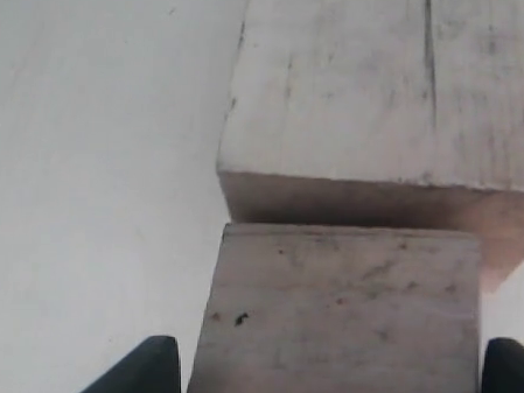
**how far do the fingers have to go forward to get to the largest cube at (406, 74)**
0.030 metres

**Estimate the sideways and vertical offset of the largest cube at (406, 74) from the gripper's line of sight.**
0.018 metres to the right, 0.058 metres up

